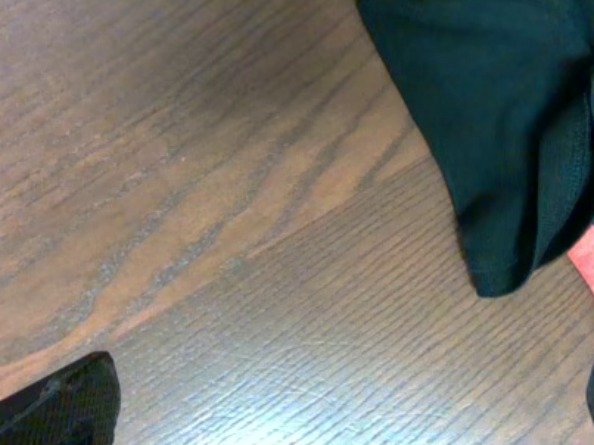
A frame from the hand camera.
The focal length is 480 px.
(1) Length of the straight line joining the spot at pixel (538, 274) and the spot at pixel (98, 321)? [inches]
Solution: roughly 8.8 inches
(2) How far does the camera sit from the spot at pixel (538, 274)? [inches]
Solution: roughly 9.5 inches
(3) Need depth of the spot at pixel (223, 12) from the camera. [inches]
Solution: roughly 10.0 inches
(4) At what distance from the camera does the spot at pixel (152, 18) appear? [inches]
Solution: roughly 10.0 inches
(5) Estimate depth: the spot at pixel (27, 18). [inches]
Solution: roughly 10.0 inches
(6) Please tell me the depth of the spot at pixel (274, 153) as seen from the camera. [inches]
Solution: roughly 9.8 inches
